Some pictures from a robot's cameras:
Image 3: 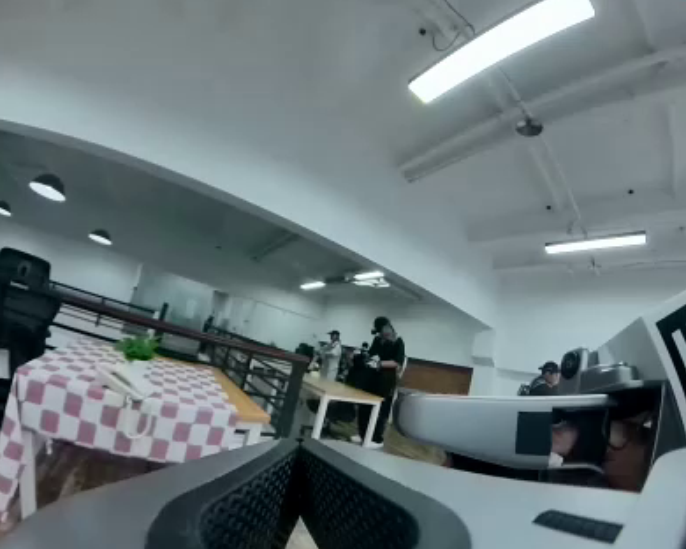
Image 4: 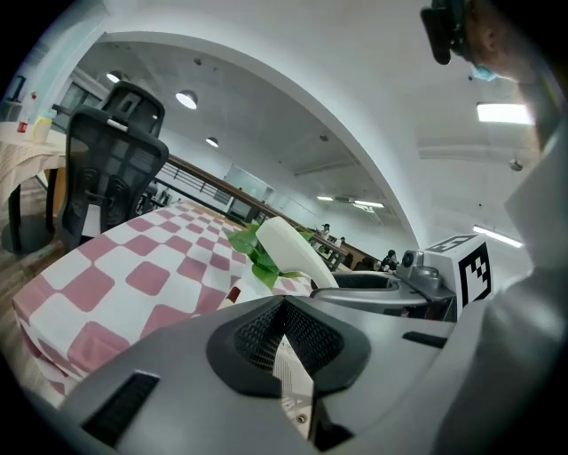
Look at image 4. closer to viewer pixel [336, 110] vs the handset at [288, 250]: The handset at [288, 250].
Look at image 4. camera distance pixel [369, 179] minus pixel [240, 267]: 10 feet.
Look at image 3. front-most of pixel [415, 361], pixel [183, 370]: Pixel [183, 370].
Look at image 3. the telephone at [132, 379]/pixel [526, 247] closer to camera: The telephone at [132, 379].
